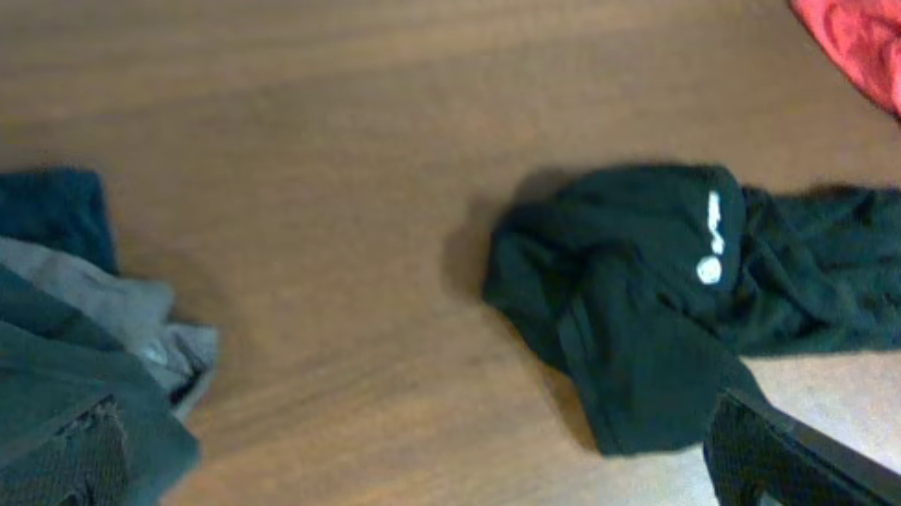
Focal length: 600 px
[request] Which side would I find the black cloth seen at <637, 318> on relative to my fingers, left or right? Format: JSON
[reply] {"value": "right"}
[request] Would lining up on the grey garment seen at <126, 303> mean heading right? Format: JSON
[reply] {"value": false}
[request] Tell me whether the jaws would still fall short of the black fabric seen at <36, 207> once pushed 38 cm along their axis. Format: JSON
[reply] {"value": false}
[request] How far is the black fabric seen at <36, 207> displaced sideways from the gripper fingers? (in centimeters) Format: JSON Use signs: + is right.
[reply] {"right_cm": -26.7}
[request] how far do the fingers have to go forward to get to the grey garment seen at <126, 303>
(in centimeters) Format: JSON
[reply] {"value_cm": 24.6}
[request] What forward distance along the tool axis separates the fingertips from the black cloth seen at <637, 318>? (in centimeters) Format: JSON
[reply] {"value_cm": 28.7}
